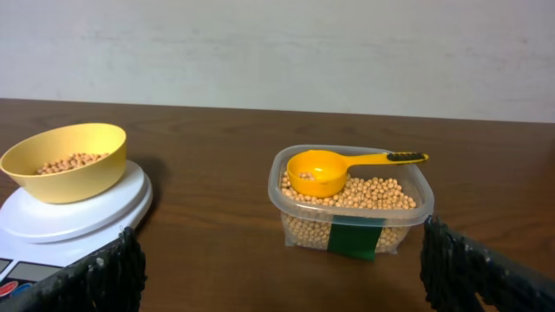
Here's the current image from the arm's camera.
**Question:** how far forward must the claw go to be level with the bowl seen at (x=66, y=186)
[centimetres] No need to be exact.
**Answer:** 16 cm

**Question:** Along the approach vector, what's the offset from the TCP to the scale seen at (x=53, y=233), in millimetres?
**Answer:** 136 mm

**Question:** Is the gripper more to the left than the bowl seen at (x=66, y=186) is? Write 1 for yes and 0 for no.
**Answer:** 0

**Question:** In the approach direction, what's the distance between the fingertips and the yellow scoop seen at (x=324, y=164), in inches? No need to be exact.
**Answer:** 9 in

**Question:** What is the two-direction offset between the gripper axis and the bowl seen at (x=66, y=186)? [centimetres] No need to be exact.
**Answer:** 21 cm to the left, 7 cm down

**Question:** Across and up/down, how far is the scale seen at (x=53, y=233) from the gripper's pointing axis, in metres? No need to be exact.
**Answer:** 0.21 m to the left, 0.11 m down

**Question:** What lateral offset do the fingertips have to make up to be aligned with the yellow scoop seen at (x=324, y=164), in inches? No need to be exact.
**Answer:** 2 in to the right

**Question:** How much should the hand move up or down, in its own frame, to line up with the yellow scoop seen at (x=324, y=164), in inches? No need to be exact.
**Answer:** 3 in down

